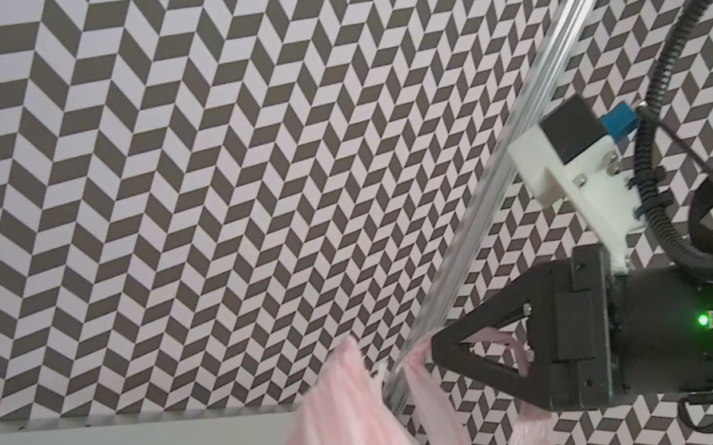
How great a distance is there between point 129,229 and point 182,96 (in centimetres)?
12.4

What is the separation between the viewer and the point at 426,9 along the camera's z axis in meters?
0.631

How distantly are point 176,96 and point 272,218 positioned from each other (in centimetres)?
15.2

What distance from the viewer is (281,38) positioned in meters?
0.557

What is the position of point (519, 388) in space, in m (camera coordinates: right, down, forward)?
(0.078, 0.074, 0.237)

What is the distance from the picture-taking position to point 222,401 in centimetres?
67.5

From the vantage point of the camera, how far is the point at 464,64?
0.691m

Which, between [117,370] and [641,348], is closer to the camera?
[641,348]

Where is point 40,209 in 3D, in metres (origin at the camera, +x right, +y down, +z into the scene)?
(-0.250, -0.001, 0.502)

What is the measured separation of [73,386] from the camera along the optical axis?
1.867 ft

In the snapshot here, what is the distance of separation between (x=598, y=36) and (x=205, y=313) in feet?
1.936

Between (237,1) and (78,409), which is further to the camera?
(78,409)

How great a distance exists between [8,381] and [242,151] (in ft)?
0.948

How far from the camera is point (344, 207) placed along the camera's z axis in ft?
2.209

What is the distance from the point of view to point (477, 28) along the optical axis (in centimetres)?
67.9

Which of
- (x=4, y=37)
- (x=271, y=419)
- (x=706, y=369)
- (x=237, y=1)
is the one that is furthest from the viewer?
(x=271, y=419)

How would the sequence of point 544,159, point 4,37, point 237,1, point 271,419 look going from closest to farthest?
point 544,159 < point 4,37 < point 237,1 < point 271,419

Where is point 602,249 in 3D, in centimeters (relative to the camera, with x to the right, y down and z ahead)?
(10.7, 1.1, 21.9)

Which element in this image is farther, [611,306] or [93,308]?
[93,308]

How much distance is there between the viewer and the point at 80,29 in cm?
47.2

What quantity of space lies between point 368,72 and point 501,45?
20.2cm

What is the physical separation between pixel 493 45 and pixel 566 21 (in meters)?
0.116

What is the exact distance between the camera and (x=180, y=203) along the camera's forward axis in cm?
56.4
